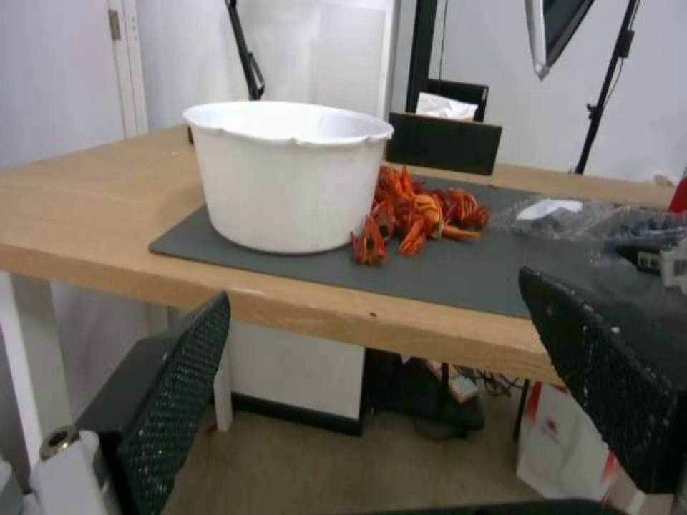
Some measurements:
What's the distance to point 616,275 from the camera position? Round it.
38 cm
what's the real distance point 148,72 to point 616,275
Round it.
108 cm
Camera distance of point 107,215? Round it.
39 cm
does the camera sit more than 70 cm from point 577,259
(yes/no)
no
